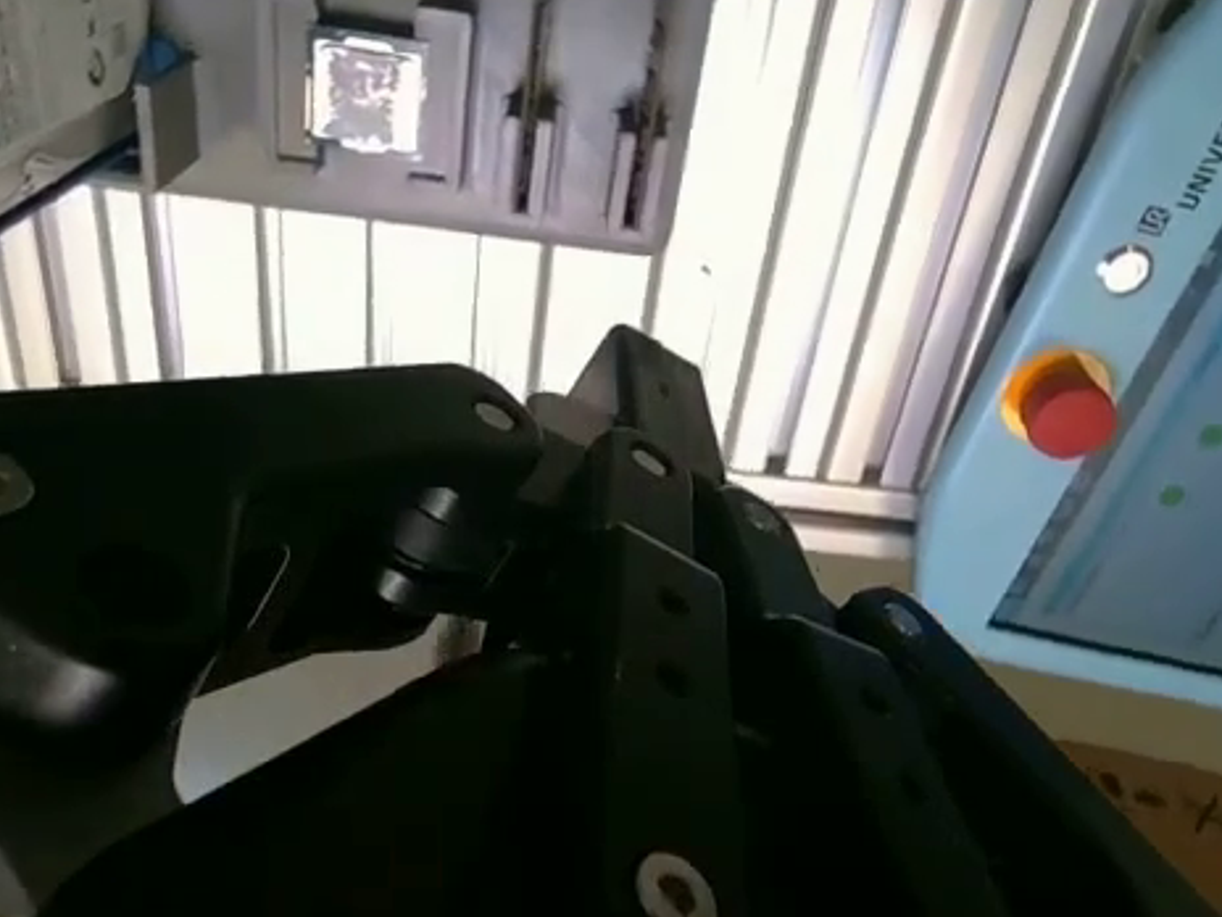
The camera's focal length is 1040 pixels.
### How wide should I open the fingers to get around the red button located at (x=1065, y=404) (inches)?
1.2

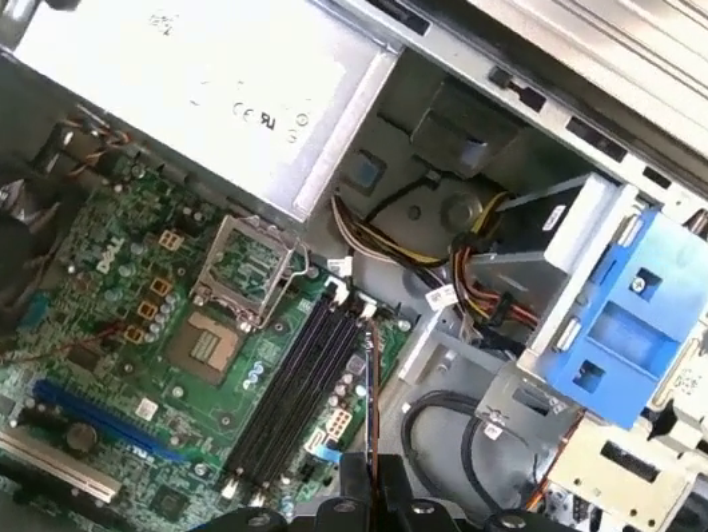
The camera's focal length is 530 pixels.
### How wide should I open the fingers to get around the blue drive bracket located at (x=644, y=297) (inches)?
1.8

